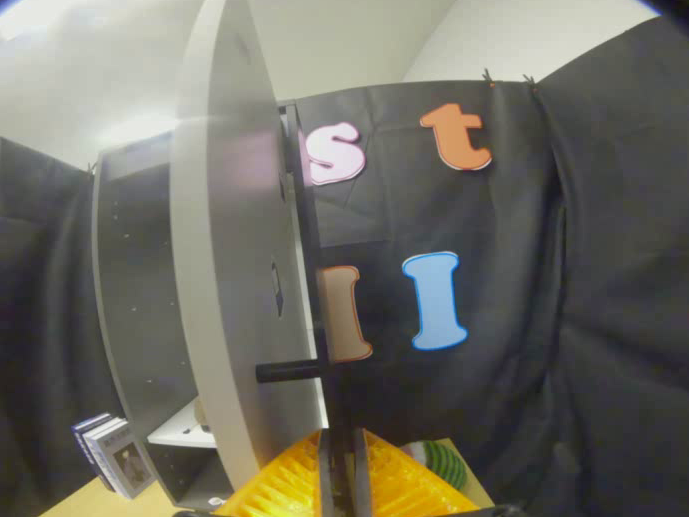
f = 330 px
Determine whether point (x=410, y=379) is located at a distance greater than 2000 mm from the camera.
No.

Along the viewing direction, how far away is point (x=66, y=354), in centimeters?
78.2 cm.

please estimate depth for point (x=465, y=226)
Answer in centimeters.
87.0 cm.

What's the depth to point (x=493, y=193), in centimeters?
86.3 cm.

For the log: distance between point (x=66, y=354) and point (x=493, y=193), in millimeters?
1504 mm.

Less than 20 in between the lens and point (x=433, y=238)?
No.

